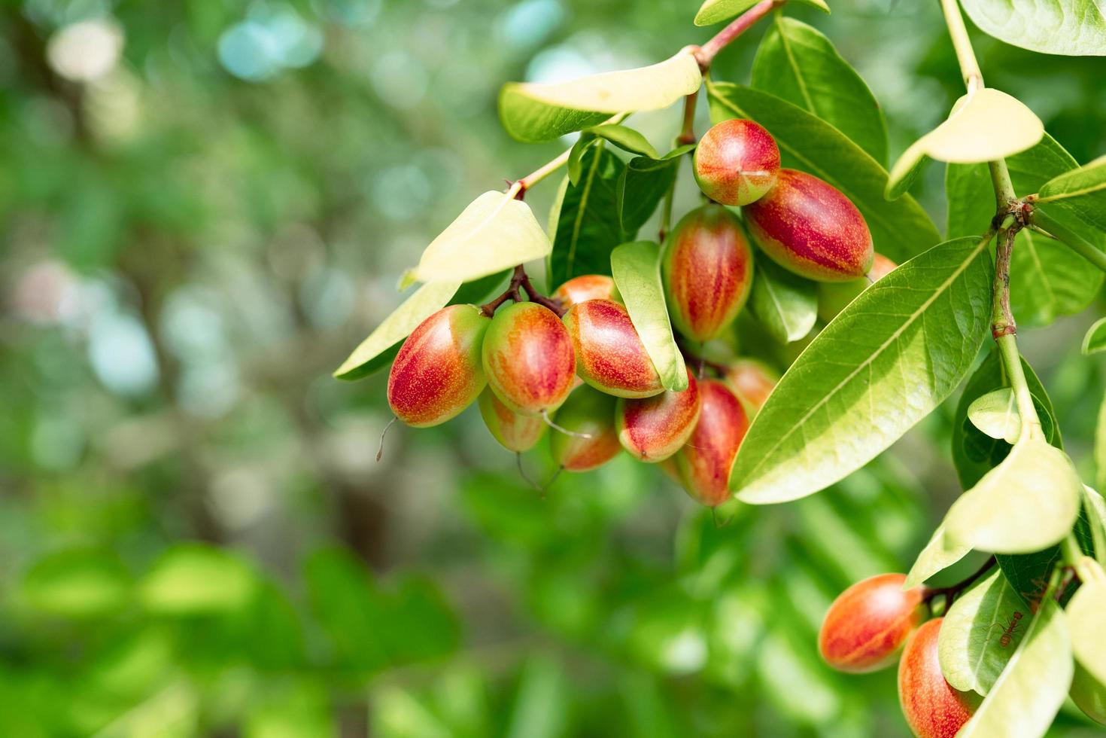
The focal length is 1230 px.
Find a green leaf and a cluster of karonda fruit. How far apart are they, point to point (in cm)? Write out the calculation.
Green leaf: at (870, 375), depth ≈ 18.6 cm
Cluster of karonda fruit: at (605, 346), depth ≈ 18.9 cm
Gap in the image plane ≈ 4.0 cm
Depth gap = 18.9 - 18.6 = 0.3 cm
Straight-line distance = √(gap in the image plane² + depth gap²) = √(4.0² + 0.3²) = 4.0 cm
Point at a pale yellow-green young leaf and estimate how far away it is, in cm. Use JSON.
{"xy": [974, 133], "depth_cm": 16.0}
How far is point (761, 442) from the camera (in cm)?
18.5
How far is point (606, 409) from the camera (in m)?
0.21
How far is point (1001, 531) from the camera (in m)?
0.15
